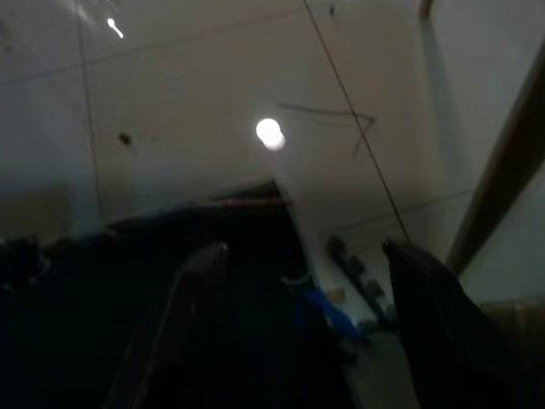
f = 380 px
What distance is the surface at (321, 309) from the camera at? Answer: 70.1 centimeters
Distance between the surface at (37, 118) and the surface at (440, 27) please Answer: 97.9 centimeters
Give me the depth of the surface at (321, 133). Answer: 86.8 centimeters
